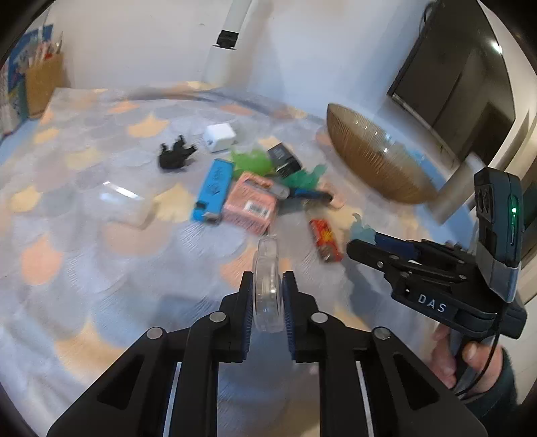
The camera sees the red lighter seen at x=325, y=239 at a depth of 191 mm.
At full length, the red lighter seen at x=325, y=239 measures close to 47 mm.
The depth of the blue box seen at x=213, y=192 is 178 mm.
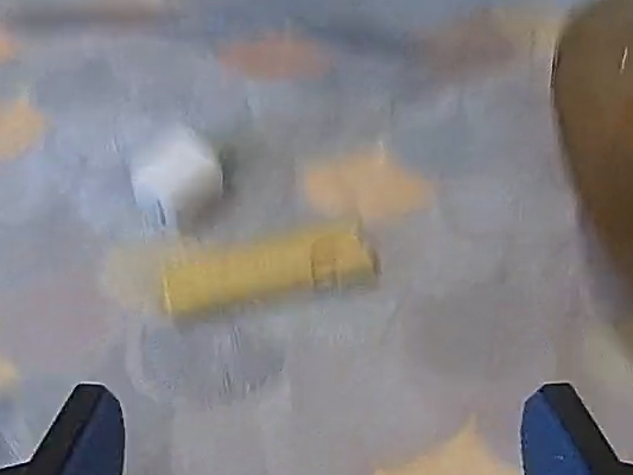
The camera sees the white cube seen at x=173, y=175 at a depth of 291 mm.
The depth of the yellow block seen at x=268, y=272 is 269 mm.
